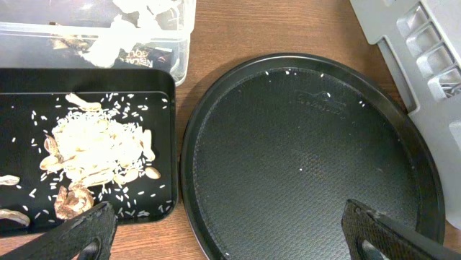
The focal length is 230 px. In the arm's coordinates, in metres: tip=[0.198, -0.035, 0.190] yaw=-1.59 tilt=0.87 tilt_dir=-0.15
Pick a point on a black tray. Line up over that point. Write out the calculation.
Black tray: pixel (32, 87)
Spot straight below the gripper: (204, 225)
Offset right in the picture ≈ -0.228 m
Offset up in the picture ≈ 0.160 m
Picture right, in the arm's axes = (cos(yaw), sin(yaw)) = (cos(-1.59), sin(-1.59)) = (-0.019, -1.000)
Picture up, in the arm's axes = (-sin(yaw), cos(yaw)) = (1.000, -0.019)
Move = offset right · picture right + offset up · picture up = -0.228 · (-0.019, -1.000) + 0.160 · (1.000, -0.019) = (0.164, 0.225) m
Target = tip + move = (0.198, -0.035) + (0.164, 0.225) = (0.362, 0.190) m
Length of the move = √(0.164² + 0.225²) = 0.278 m
Already lined up (within 0.02 m)? 0.278 ≥ 0.02, so no
